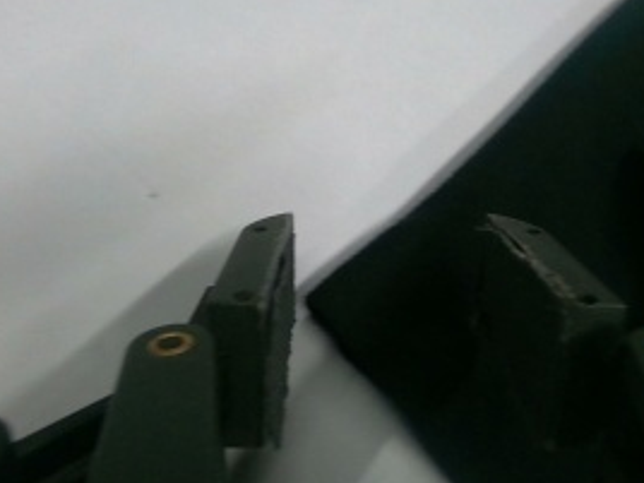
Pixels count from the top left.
Next, the distance between point [539, 191] and point [70, 135]. Report lengths in cm. Digits only. 12
Determine the distance from point [174, 121] to point [404, 167]. Report lengths in cm. Digits only. 6
Please determine how far apart point [243, 296] and point [82, 349] are. Report lengths in cm. Digits only. 4
Depth estimate for point [539, 191], please. Report lengths in cm. Digits only. 14
Give me the depth of point [243, 296]. Report lengths in cm. Digits only. 7
distance camera point [82, 349]
Report lengths in cm. Digits only. 10
Is point [70, 135] nearer to the point the photo was taken from than point [404, 167]? Yes.
What distance is point [174, 121] from the camera at, in cm? Digits only. 13
